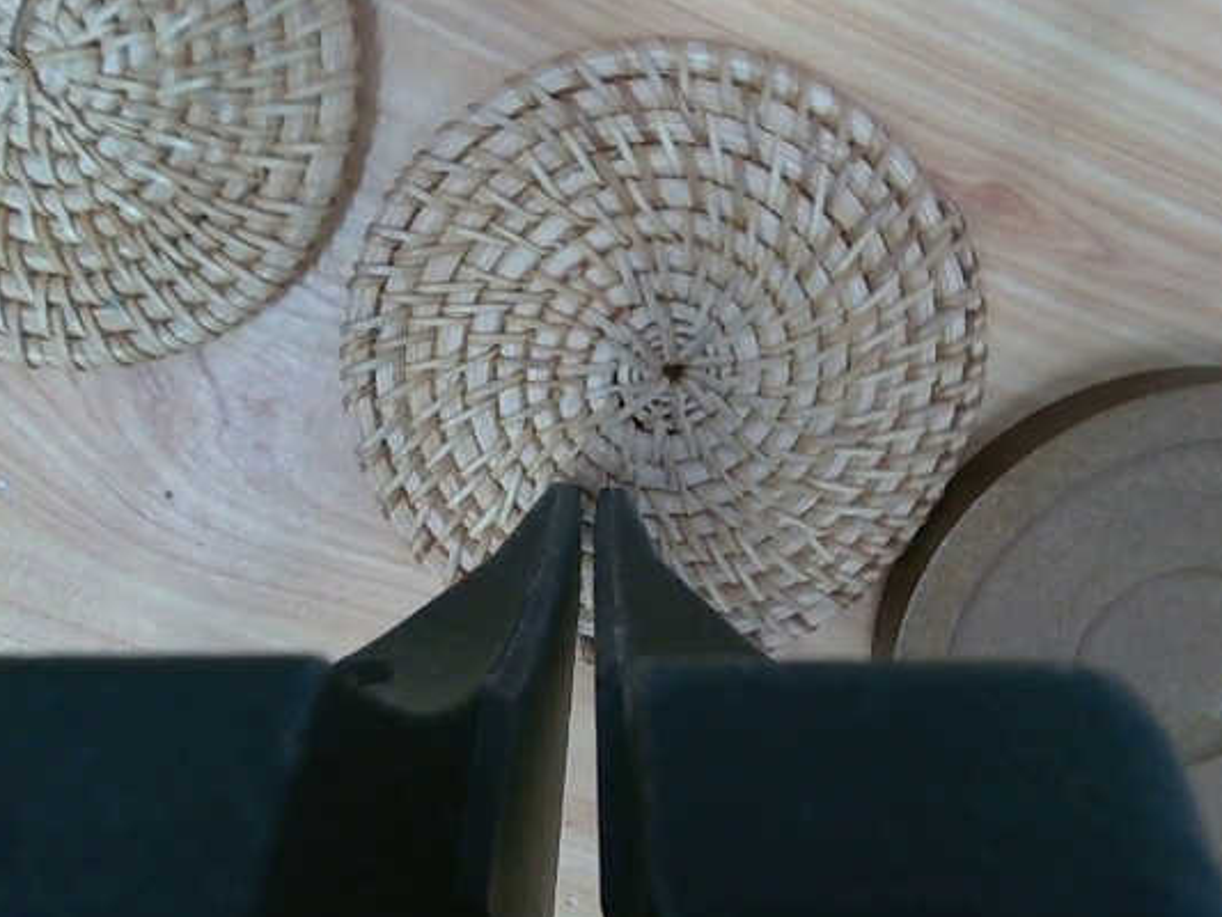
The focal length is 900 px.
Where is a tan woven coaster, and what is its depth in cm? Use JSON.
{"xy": [666, 273], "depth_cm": 14.5}
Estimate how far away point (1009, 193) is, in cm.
14.7
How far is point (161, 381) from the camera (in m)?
0.151
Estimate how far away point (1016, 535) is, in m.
0.154
